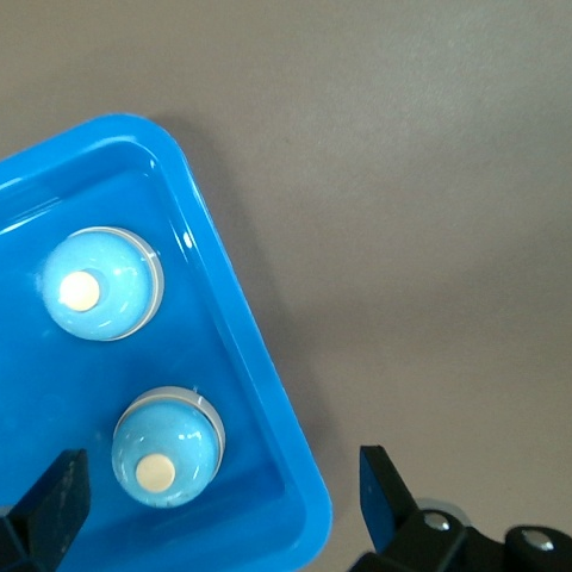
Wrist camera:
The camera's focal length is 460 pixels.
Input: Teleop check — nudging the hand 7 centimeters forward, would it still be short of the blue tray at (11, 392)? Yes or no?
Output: Yes.
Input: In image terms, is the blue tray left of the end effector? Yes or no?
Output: Yes.
